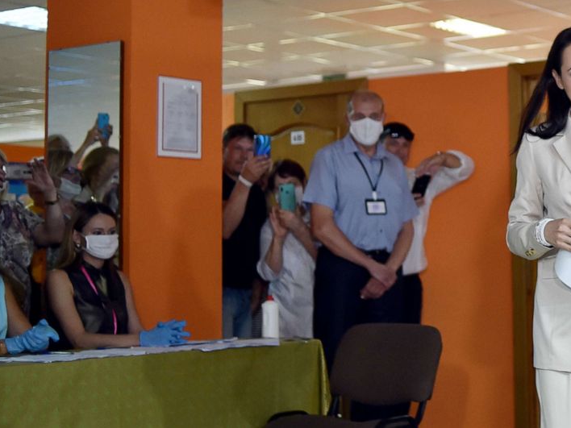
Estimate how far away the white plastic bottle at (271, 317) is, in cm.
448.8
